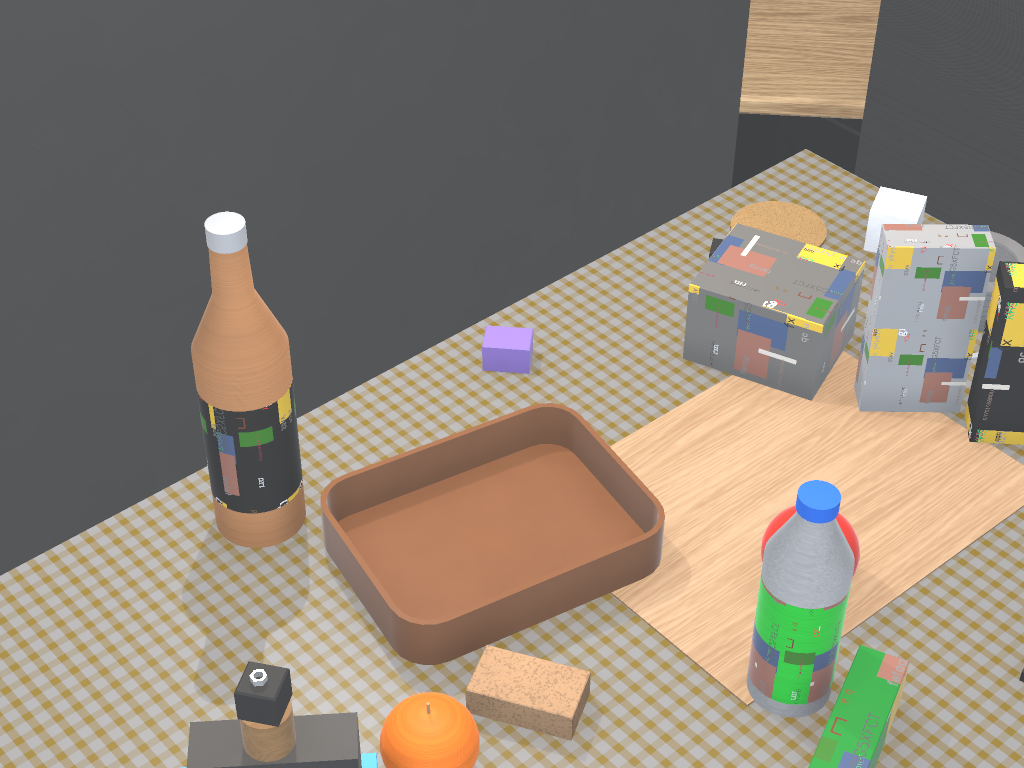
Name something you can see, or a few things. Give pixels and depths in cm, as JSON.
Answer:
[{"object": "tray", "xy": [490, 531], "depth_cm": 145.2}, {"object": "bottle", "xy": [246, 399], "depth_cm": 134.0}]

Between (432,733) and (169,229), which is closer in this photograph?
(432,733)

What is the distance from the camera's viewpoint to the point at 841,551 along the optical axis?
121.8 cm

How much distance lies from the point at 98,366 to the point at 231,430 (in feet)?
0.744

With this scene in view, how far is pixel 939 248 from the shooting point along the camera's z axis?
4.786 ft

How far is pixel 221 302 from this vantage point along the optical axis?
4.293ft

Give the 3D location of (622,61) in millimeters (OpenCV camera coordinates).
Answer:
(115, -337, 1809)

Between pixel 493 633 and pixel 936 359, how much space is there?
48.2 cm

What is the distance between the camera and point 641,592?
140.3 centimetres

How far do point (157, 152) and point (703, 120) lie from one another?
0.727m

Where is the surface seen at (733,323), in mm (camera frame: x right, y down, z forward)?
(202, -55, 1579)

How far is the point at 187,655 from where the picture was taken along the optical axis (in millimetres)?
1353

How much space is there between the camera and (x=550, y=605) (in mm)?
1371

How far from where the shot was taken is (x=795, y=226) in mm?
1800

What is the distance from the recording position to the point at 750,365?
5.243 feet

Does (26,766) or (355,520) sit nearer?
(26,766)

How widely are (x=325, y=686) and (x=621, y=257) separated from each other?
0.619 m
